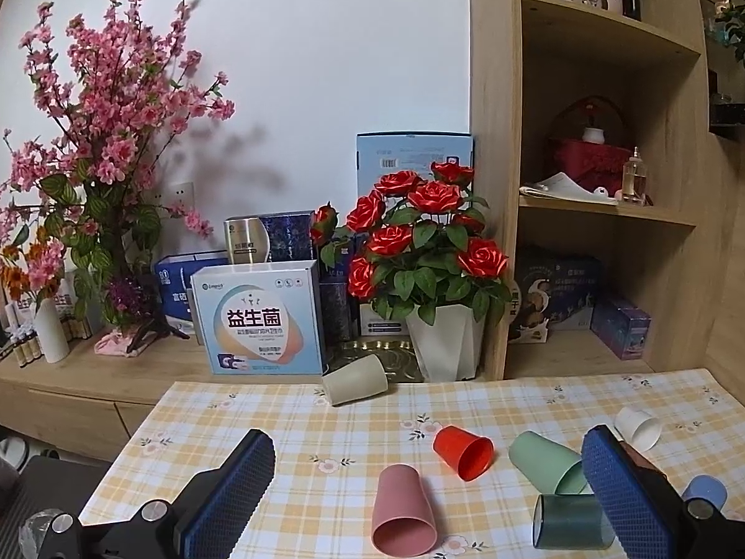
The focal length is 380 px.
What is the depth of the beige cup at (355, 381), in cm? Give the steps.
Real size ≈ 11.1 cm
Endpoints: (325, 394), (384, 370)
Size in pixels = √((384 − 325)² + (394 − 370)²) = 64 px
Depth = focal length × real size / size in pixels = 380 × 11.1 / 64 = 65.9 cm
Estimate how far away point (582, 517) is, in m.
0.360
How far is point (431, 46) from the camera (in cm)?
79.1
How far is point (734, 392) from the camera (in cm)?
64.7
